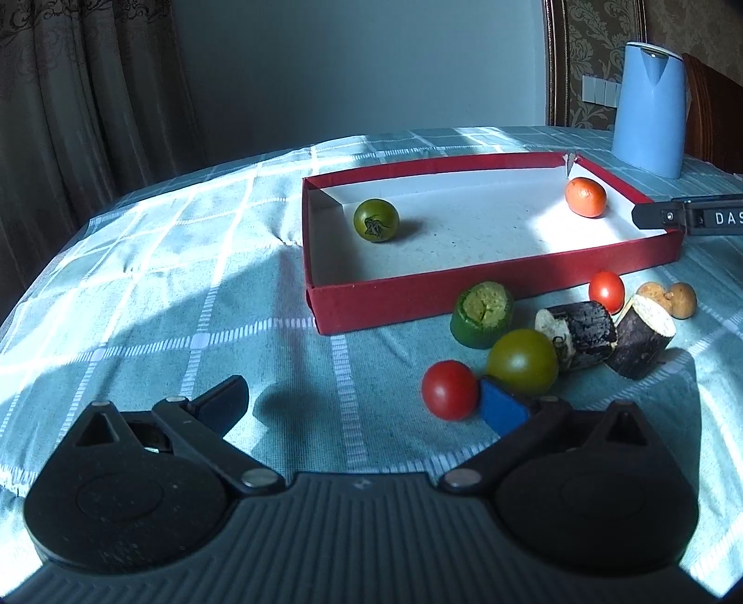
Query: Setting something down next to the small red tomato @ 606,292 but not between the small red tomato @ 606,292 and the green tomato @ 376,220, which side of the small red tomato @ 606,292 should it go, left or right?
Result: Right.
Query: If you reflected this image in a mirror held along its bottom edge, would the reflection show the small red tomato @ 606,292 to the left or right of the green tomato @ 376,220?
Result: Right.
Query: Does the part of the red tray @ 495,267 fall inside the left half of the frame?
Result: No.
